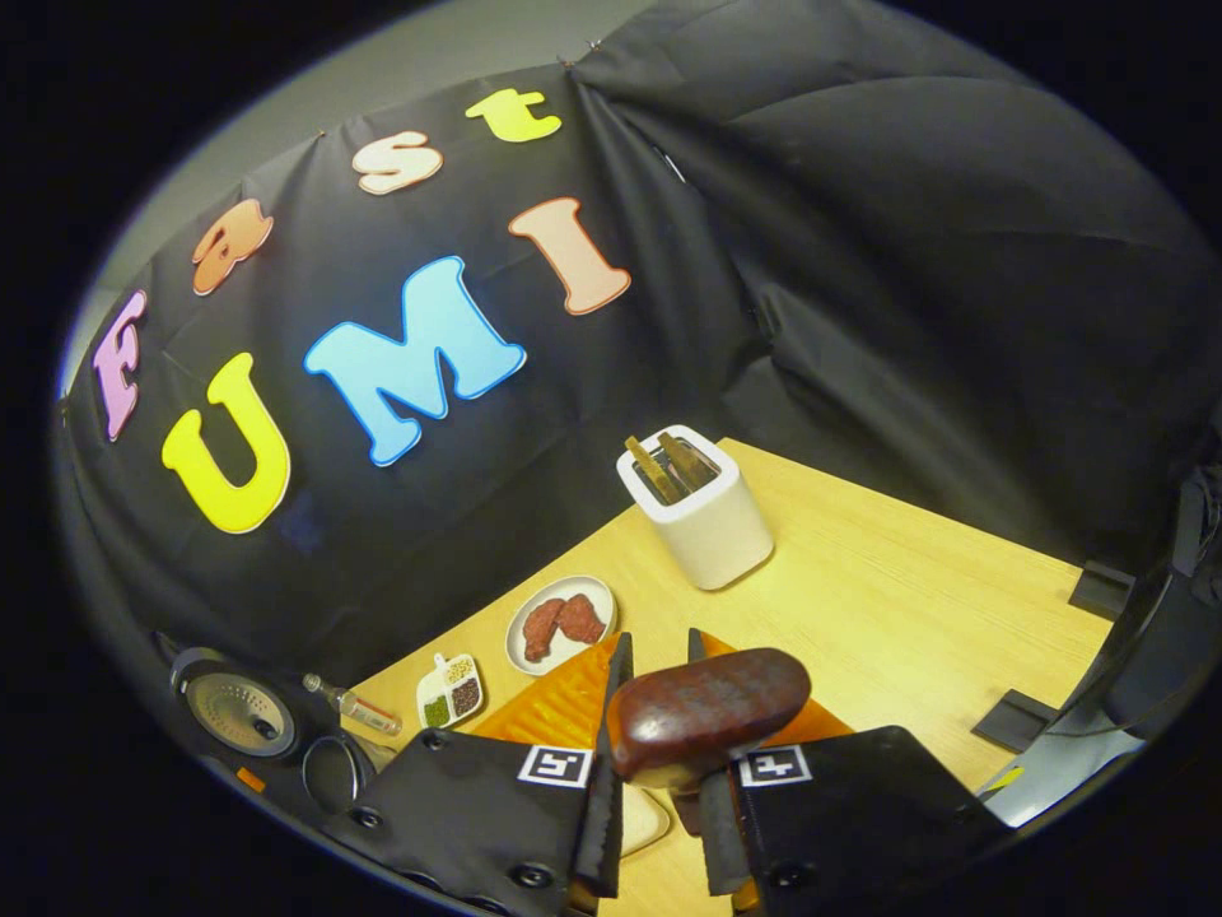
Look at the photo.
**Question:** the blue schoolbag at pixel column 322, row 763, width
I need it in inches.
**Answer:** There isn't a blue schoolbag in this view.

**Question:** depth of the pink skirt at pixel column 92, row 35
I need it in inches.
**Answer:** This photo doesn't show any pink skirt.

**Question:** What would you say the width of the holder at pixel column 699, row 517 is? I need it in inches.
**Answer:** 4.8 in

